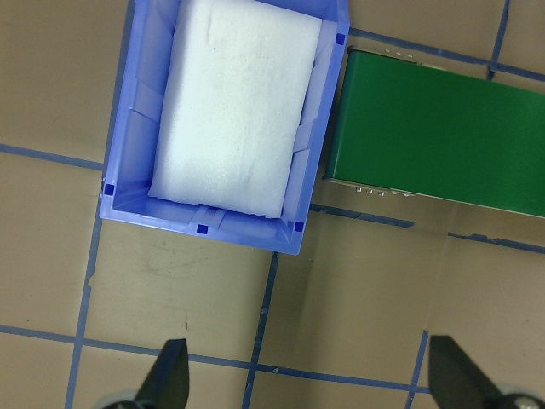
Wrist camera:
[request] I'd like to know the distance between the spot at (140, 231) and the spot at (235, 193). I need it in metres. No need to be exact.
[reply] 0.14 metres
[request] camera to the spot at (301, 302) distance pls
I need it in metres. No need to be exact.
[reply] 0.55 metres
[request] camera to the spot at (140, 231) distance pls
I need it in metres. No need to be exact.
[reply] 0.53 metres
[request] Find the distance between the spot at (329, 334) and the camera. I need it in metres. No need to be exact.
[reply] 0.56 metres
